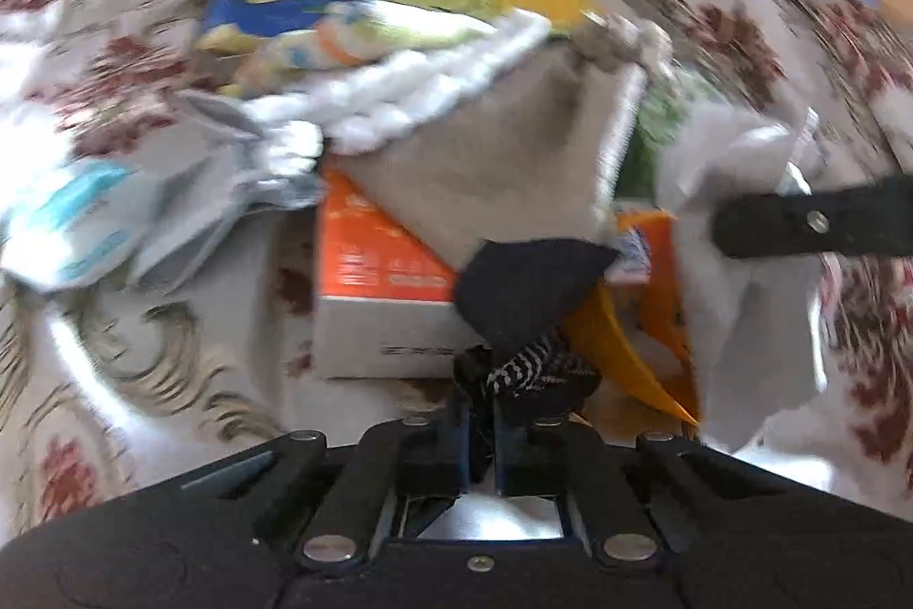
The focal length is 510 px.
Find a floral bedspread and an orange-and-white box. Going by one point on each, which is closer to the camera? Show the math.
Floral bedspread: pixel (78, 399), depth ≈ 12.8 cm
Orange-and-white box: pixel (386, 317), depth ≈ 16.2 cm
Compare the depths: 12.8 < 16.2
Closer: floral bedspread
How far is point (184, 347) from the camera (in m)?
0.168
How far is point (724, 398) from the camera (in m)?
0.157
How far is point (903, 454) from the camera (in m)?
0.167
